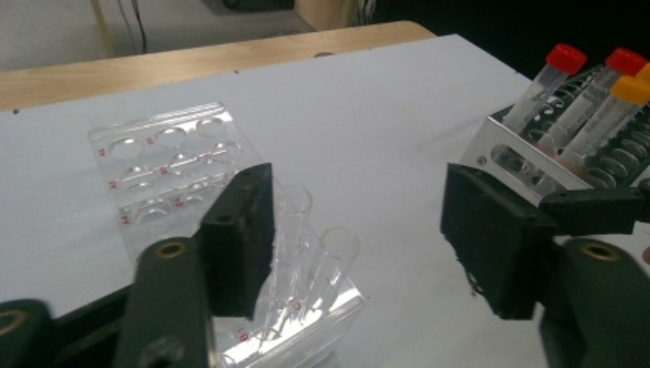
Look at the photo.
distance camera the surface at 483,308 9.0 inches
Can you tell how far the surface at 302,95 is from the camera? 14.4 inches
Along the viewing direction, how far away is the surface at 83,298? 7.5 inches
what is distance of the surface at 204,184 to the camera 6.9 inches
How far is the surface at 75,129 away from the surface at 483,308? 13.8 inches
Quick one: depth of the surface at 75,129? 10.9 inches
